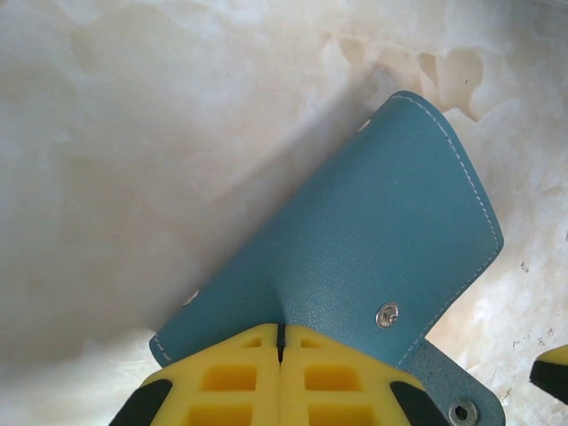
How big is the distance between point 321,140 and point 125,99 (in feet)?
0.195

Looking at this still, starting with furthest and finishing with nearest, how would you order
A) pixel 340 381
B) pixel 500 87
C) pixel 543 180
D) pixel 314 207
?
pixel 543 180 > pixel 500 87 > pixel 314 207 > pixel 340 381

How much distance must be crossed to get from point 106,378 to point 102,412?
0.011 meters

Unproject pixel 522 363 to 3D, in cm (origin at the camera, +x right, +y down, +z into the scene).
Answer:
(16.4, 9.9, 23.2)

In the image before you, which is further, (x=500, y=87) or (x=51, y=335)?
(x=500, y=87)

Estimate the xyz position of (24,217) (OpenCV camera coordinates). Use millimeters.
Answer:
(-58, 0, 79)

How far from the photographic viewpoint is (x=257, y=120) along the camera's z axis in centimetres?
10.2

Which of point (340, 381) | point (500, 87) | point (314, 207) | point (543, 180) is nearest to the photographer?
point (340, 381)

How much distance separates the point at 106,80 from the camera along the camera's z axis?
0.081m

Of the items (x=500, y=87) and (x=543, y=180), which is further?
(x=543, y=180)

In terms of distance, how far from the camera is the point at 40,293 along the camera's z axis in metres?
0.084

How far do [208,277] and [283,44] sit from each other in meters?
0.072

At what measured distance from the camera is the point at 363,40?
4.46 inches

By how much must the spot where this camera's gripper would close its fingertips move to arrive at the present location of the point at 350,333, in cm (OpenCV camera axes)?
(2.1, 0.1, 1.0)

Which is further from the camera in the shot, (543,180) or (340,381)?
(543,180)

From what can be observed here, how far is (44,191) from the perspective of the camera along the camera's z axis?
0.262 ft

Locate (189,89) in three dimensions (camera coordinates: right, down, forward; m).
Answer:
(-0.023, -0.033, 0.090)

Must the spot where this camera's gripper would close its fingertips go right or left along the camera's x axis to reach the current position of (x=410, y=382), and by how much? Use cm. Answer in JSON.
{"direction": "right", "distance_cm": 2.3}

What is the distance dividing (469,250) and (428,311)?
2.5cm

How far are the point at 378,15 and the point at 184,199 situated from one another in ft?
0.285

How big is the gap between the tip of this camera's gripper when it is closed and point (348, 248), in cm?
3.2

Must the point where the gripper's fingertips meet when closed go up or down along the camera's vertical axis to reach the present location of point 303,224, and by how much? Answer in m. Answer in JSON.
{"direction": "up", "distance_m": 0.032}

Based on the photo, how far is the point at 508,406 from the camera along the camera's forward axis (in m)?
0.236

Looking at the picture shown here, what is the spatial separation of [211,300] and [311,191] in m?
0.040

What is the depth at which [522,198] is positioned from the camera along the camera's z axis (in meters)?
0.184

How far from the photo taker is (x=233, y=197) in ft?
0.339

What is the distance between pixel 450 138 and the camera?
103mm
